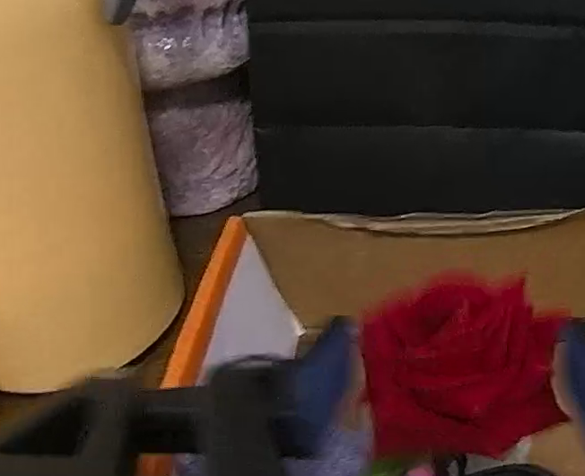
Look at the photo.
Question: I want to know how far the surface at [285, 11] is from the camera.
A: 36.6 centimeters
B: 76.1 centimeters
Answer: A: 36.6 centimeters

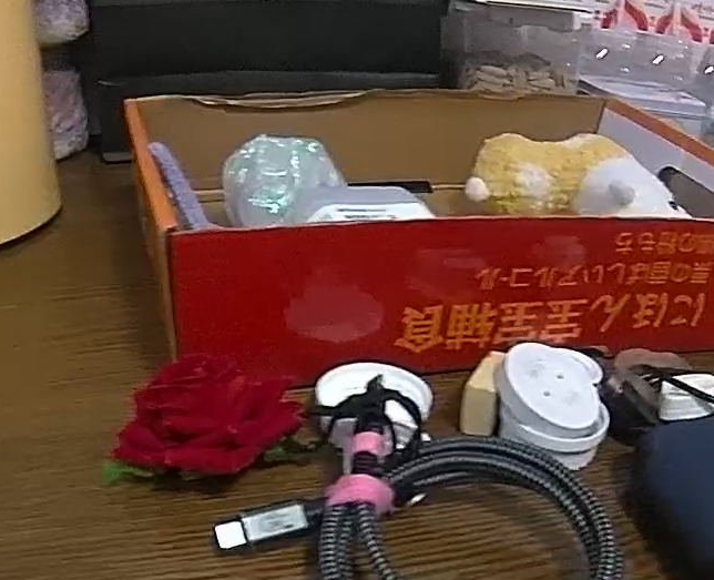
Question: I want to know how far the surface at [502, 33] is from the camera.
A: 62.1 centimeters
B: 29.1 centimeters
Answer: A: 62.1 centimeters

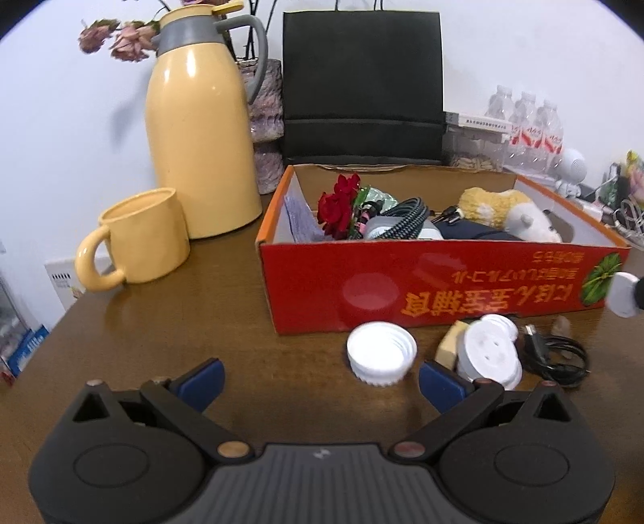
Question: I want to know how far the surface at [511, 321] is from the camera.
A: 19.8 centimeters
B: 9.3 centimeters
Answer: A: 19.8 centimeters

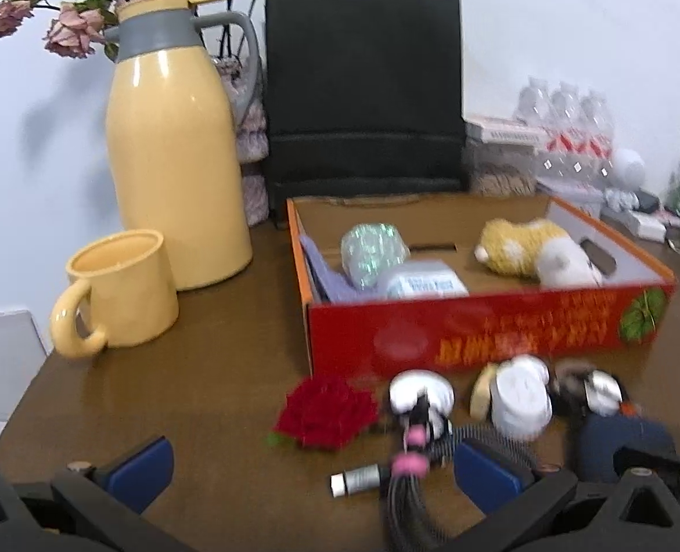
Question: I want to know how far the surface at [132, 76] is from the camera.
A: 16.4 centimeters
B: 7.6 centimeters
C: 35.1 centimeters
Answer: C: 35.1 centimeters

